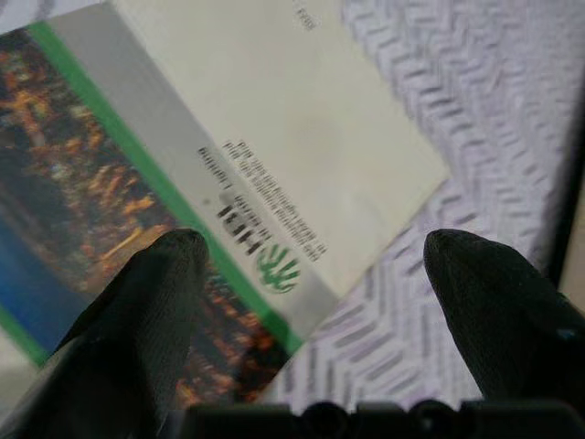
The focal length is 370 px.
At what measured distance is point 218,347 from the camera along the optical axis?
6.65 inches

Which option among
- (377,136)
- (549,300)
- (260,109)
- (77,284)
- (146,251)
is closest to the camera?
(549,300)

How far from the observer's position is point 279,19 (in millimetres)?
242

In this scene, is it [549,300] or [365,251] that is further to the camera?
[365,251]

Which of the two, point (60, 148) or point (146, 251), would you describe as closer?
point (146, 251)

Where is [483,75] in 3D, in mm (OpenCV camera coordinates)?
(182, -134, 350)

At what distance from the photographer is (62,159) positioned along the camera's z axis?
0.160 m

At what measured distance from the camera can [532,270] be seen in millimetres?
74

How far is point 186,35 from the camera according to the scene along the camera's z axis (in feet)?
0.668

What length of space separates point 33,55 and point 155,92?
0.052m

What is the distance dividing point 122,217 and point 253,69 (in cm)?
11.6

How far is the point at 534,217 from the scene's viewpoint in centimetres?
33.2

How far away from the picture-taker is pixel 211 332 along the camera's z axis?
0.170 metres

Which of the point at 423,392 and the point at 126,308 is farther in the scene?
the point at 423,392

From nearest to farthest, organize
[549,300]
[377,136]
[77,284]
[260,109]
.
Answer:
[549,300]
[77,284]
[260,109]
[377,136]

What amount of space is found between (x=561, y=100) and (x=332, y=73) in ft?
1.111

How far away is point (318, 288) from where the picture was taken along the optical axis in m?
0.200

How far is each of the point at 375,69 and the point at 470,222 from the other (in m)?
0.136

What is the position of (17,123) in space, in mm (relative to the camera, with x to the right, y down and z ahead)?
(-115, -39, 155)

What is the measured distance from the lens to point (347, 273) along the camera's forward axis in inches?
8.33

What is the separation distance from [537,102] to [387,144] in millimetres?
252

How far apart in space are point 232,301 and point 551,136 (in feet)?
1.284

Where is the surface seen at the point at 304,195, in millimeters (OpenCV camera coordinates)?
(7, -12, 213)
